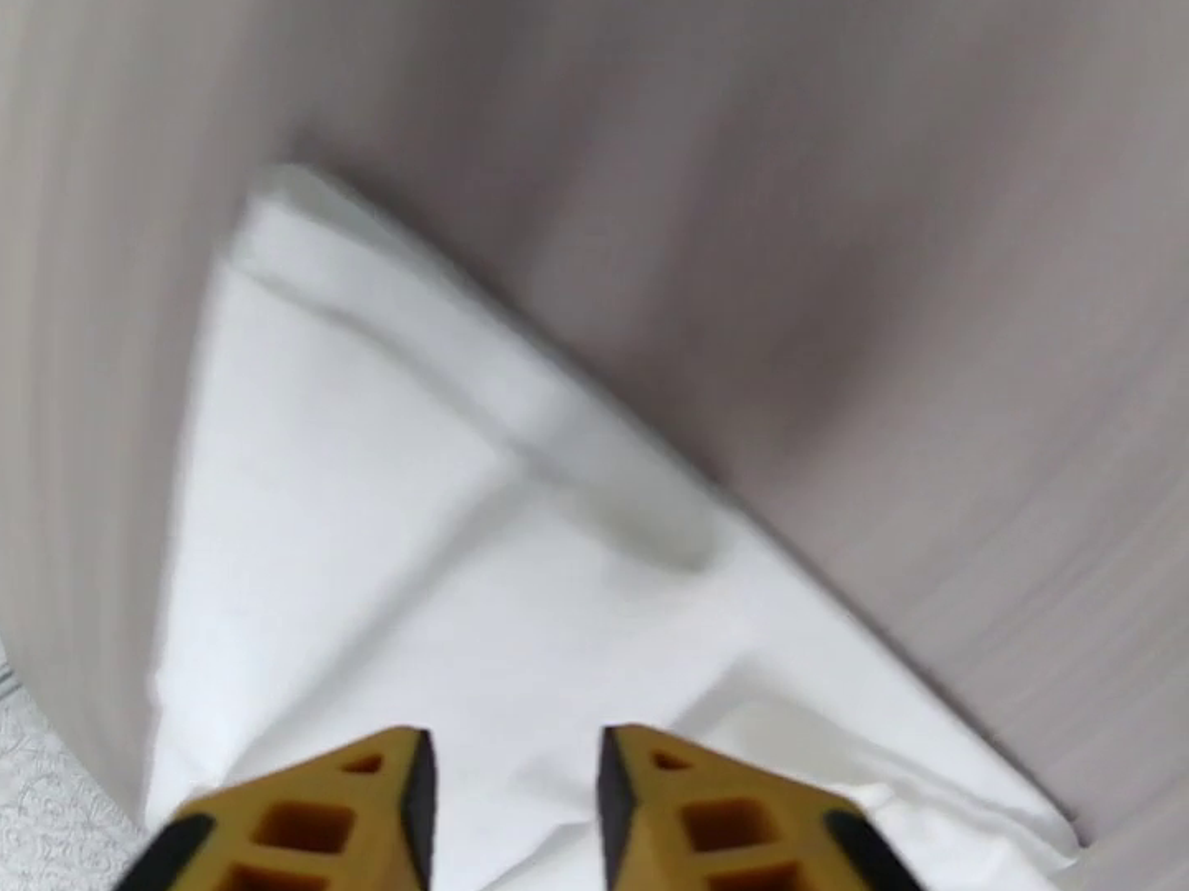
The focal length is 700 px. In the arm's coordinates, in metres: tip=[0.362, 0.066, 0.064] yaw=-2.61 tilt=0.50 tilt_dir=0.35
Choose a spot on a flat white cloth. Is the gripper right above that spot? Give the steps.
Flat white cloth: pixel (368, 565)
Spot straight below the gripper: (669, 576)
Error right in the image ≈ -0.076 m
Error up in the image ≈ -0.021 m
Image right, in the arm's axes = (cos(yaw), sin(yaw)) = (cos(-2.61), sin(-2.61)) = (-0.862, -0.507)
Image up, in the arm's axes = (-sin(yaw), cos(yaw)) = (0.507, -0.862)
Move = error right × image right + error up × image up = -0.076 × (-0.862, -0.507) + (-0.021) × (0.507, -0.862) = (0.055, 0.057) m
Goal = tip + move = (0.362, 0.066) + (0.055, 0.057) = (0.417, 0.123) m
Length of the move = √(0.055² + 0.057²) = 0.079 m
Lined up (within 0.02 m)? 0.079 ≥ 0.02, so no
